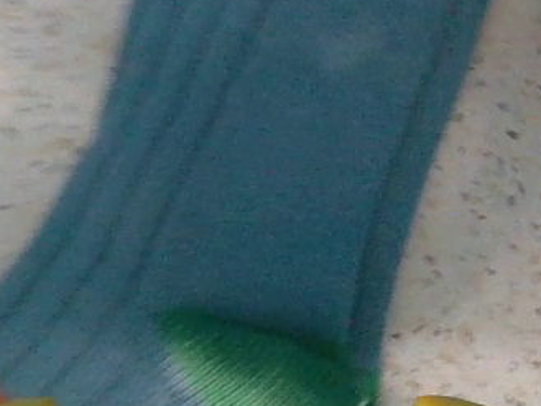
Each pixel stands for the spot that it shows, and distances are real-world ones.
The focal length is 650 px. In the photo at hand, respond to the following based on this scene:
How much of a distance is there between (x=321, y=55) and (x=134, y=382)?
3.63 inches

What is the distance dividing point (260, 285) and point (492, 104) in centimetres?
7.4

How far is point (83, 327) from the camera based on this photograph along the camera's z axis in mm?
157

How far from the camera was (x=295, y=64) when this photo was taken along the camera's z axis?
16.1 centimetres

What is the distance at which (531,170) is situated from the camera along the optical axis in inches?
6.44

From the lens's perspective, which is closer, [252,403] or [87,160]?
[252,403]

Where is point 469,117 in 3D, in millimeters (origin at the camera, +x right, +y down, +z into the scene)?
(50, -22, 165)

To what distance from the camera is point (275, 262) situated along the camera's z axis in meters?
0.156

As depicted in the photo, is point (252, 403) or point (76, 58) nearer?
point (252, 403)

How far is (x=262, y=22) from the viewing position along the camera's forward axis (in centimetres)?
16.2

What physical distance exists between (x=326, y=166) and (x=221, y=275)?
37mm

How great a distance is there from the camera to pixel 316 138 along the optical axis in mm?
158

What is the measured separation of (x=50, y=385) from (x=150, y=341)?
1.07 inches

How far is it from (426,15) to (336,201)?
5.2 cm

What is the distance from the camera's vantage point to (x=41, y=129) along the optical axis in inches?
6.60

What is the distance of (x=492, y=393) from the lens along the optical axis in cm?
15.9

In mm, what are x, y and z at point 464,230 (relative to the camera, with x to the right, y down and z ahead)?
(48, 7, 163)

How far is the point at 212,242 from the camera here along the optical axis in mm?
159

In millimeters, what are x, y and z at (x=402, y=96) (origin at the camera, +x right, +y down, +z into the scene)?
(32, -26, 158)

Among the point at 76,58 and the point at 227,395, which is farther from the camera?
the point at 76,58

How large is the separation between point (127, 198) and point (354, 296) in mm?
61
